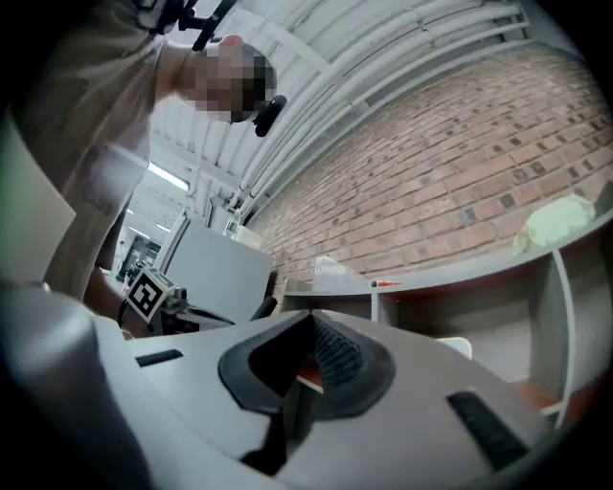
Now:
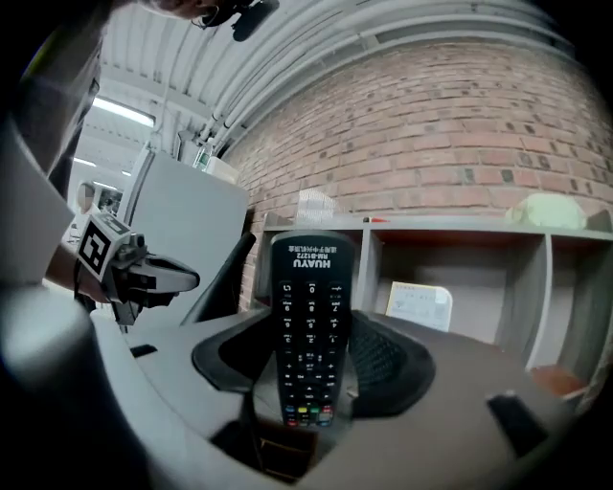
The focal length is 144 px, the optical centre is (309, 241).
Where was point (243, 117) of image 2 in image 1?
[266, 187]
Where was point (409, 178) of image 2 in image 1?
[414, 233]
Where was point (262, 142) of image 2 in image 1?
[283, 210]
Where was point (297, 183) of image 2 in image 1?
[314, 248]
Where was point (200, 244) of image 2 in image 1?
[225, 304]
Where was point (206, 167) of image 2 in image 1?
[234, 234]
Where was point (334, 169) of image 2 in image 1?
[346, 234]
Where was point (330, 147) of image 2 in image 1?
[341, 214]
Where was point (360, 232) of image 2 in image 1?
[369, 296]
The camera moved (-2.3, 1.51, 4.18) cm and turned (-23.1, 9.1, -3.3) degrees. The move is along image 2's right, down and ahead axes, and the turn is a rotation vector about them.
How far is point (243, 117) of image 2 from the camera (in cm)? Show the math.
Same point in image 1: (266, 187)
Lens distortion: too large to triangulate
Depth by eye ≈ 114.9 cm
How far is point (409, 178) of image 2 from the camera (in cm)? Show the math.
Same point in image 1: (414, 233)
Lens distortion: too large to triangulate
Depth by eye ≈ 32.9 cm
